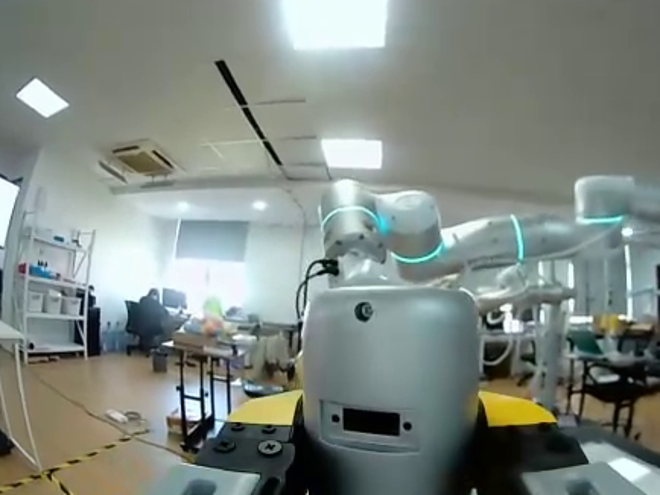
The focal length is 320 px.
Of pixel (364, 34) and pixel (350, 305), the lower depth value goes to pixel (350, 305).
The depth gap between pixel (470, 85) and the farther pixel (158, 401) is 0.60 m.
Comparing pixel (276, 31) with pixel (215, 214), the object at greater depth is pixel (215, 214).
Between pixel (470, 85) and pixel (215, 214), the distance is 4.29 m.
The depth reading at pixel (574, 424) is 1.29 m.
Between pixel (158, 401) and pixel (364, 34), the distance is 3.44 m.
